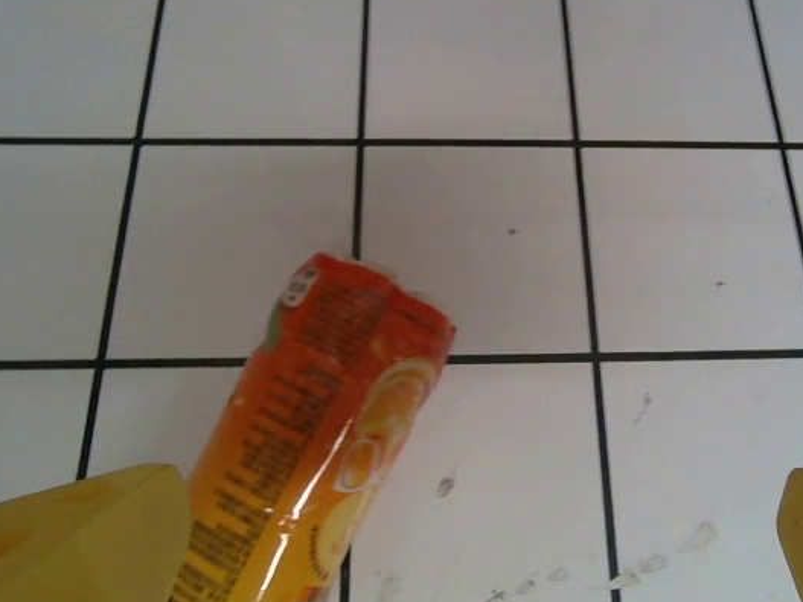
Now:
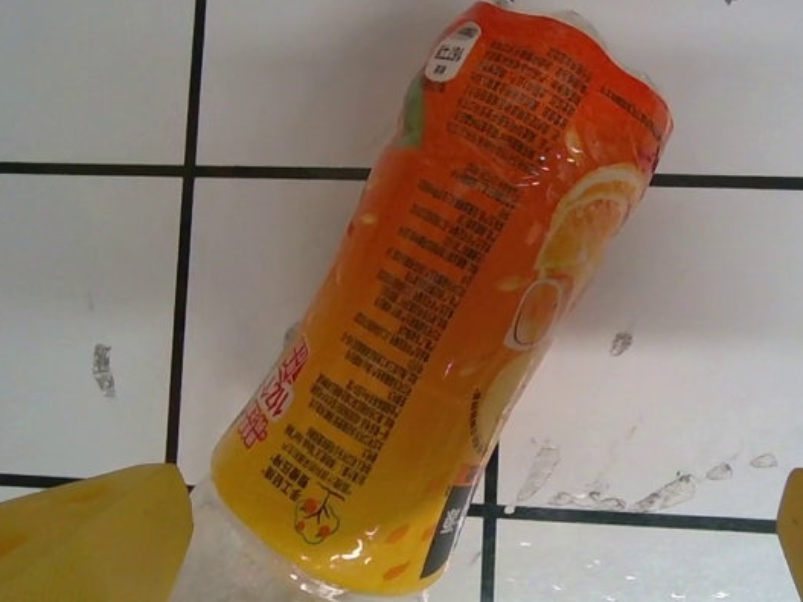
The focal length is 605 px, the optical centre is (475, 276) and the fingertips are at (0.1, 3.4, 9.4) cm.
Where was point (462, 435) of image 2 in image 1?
[304, 561]
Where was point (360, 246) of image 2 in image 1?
[231, 421]
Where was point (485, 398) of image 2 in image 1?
[321, 530]
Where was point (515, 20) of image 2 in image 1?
[340, 267]
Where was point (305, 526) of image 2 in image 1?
out of view
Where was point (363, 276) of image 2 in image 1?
[232, 444]
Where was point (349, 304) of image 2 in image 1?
[221, 465]
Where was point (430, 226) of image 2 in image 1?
[280, 406]
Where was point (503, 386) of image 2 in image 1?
[337, 521]
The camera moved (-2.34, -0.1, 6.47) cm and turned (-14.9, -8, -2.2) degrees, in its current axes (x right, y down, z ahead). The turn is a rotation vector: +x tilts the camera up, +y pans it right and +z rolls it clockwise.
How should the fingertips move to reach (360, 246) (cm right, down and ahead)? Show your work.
In image 1: (231, 421)
Lens distortion: small, but the parallax is too slight for a reliable depth
Depth: about 13.1 cm
Right of the camera = (x - centre x) * depth / focal length = (360 - 475) * 13.1 / 605 = -2.5 cm
Down from the camera = (y - centre y) * depth / focal length = (246 - 276) * 13.1 / 605 = -0.6 cm
From the fingertips = (right, down, depth) - fingertips = (-2.5, -0.6, 13.1) - (0.1, 3.4, 9.4) = (-2.6, -4.0, 3.7) cm
Would closing now pinch that exact spot? no
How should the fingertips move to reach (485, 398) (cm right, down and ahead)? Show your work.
In image 1: (321, 530)
Lens distortion: small
Corrected for the turn = (321, 530) rotated by (14.9, 8, 2.2) degrees = (410, 352)
Shift in x = 410 - 485 = -75 px
Pixels from centre = 410 - 475 = -65 px
Depth = (focal length * move right - pixels from centre * move ahead) / shift = (605 * (-2.34) - (-65) * 6.47) / (-75) = (-1415.7 - (-420.55)) / (-75) = -995.15 / (-75) = 13.3 cm
Right of the camera = (x - centre x) * depth / focal length = (485 - 475) * 13.3 / 605 = 0.2 cm
Down from the camera = (y - centre y) * depth / focal length = (398 - 276) * 13.3 / 605 = 2.7 cm
From the fingertips = (right, down, depth) - fingertips = (0.2, 2.7, 13.3) - (0.1, 3.4, 9.4) = (0.1, -0.7, 3.9) cm
Would closing now pinch that exact spot? no
